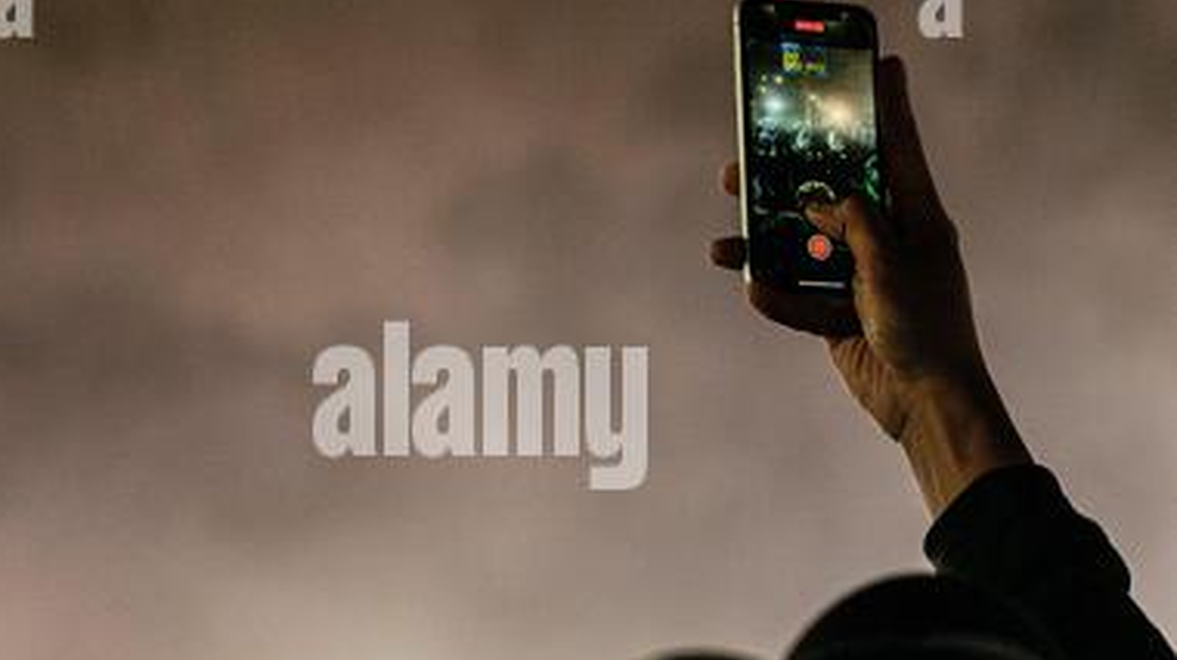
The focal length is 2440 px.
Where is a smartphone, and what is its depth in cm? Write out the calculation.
Position in the image: (803, 134)
Endpoints: (797, 289), (806, 4)
Size in pixels = sqrt((806 - 797)^2 + (289 - 4)^2) = 285 px
Actual size: about 14.4 cm
Depth = focal length * actual size / size in pixels = 2440 * 14.4 / 285 = 123.3 cm
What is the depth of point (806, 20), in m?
1.290
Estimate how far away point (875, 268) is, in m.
1.123
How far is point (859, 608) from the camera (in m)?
0.705
